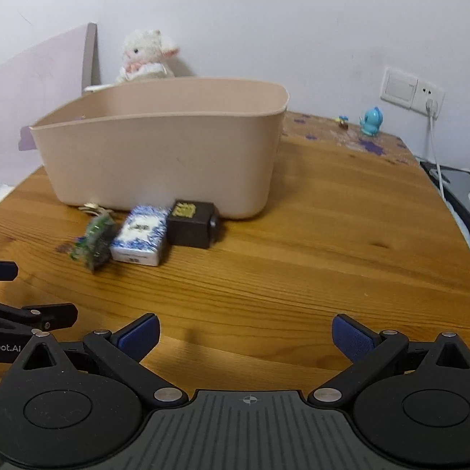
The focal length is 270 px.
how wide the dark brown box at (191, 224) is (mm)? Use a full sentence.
The estimated width of the dark brown box at (191, 224) is 48 mm.
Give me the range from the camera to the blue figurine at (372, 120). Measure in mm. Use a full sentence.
The blue figurine at (372, 120) sits 515 mm from the camera.
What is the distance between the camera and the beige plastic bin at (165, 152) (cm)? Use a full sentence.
The beige plastic bin at (165, 152) has a depth from the camera of 21.3 cm.
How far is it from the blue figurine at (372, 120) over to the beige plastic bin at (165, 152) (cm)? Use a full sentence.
Taking depth into account, the blue figurine at (372, 120) and the beige plastic bin at (165, 152) are 50.9 cm apart.
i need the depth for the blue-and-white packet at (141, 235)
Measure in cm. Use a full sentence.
Seen from the camera, the blue-and-white packet at (141, 235) lies at a depth of 22.9 cm.
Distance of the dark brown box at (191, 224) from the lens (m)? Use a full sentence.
The dark brown box at (191, 224) lies at roughly 0.233 m from the camera.
